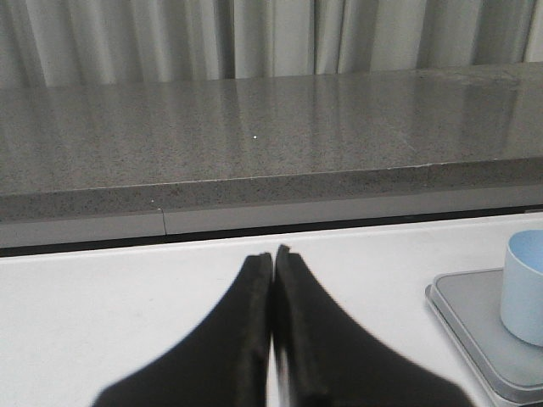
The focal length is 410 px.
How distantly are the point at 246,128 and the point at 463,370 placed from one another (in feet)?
1.619

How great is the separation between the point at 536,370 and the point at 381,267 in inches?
8.08

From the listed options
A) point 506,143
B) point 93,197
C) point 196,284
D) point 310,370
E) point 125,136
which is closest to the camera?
point 310,370

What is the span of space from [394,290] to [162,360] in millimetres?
461

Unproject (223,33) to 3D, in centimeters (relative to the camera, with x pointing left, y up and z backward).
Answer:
(12.6, 39.2, -108.2)

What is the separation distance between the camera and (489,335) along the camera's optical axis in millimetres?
377

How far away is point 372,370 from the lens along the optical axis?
2.45 inches

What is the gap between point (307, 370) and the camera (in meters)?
0.064

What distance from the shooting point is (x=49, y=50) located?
3.462ft

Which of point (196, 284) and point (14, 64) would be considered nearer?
point (196, 284)

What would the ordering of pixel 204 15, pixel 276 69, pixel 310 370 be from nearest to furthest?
pixel 310 370 → pixel 204 15 → pixel 276 69

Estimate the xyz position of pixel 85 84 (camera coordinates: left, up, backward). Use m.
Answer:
(0.502, 0.269, -1.126)

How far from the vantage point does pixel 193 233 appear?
1.931ft

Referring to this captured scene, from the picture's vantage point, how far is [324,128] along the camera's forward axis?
28.43 inches

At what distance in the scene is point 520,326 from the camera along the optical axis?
14.27 inches

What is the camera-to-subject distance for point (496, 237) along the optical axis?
1.895 feet

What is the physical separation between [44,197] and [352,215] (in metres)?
0.413

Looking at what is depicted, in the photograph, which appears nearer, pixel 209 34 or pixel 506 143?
pixel 506 143

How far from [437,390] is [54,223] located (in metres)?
0.587

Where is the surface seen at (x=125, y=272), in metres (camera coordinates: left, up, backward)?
(0.185, -0.112, -0.530)

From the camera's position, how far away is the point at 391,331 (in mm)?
433

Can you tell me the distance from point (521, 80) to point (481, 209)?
21.22 inches

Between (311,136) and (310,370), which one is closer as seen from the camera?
(310,370)
